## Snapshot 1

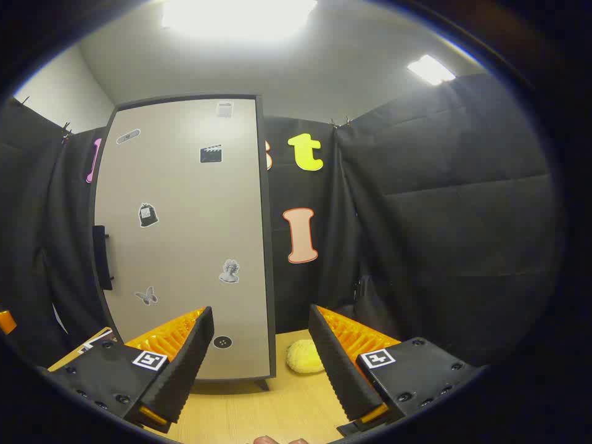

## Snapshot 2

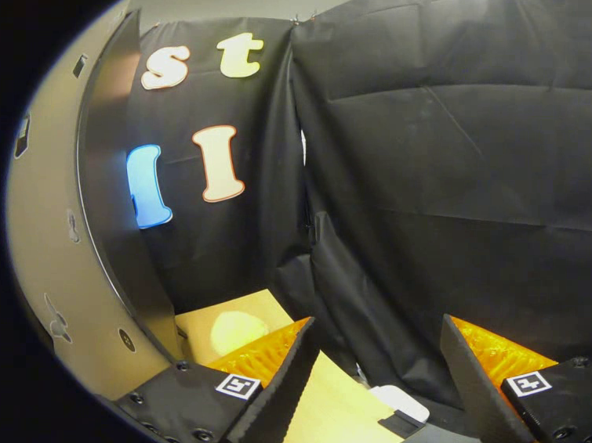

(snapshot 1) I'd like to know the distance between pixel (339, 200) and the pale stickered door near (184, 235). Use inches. Just about 33.4 inches.
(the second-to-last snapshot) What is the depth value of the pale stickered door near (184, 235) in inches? It's about 12.4 inches away.
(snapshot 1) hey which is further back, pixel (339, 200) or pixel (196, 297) The farther one is pixel (339, 200).
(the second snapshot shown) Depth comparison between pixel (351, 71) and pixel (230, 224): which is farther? Pixel (230, 224), I'd say.
